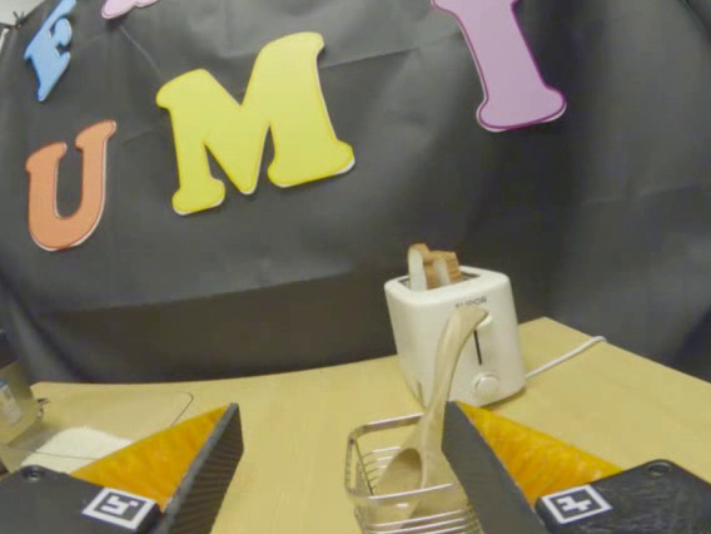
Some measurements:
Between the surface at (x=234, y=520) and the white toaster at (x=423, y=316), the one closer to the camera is the surface at (x=234, y=520).
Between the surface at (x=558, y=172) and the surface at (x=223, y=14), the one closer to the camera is the surface at (x=558, y=172).
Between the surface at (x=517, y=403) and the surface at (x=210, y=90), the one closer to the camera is the surface at (x=517, y=403).
